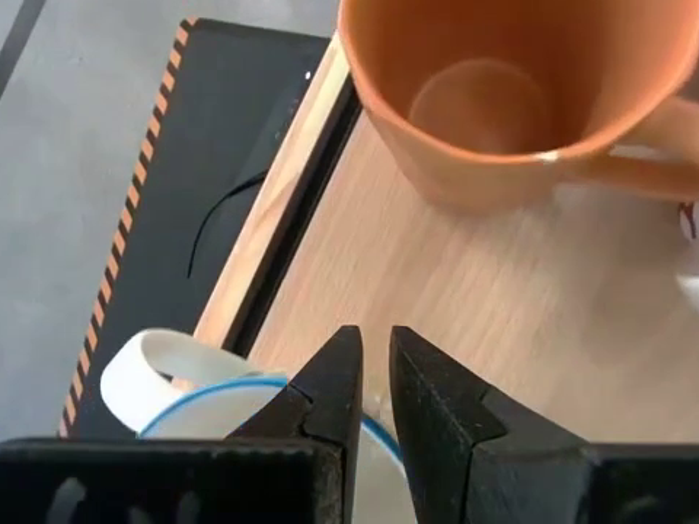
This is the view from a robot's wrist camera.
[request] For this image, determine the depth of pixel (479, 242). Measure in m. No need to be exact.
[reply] 0.21 m
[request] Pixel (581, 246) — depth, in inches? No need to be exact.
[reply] 8 in
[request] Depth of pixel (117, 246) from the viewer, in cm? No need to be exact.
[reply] 119 cm
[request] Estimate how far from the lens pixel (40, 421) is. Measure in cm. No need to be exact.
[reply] 119 cm
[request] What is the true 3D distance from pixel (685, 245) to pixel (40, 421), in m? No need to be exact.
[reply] 1.43 m
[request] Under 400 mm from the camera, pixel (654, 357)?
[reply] Yep
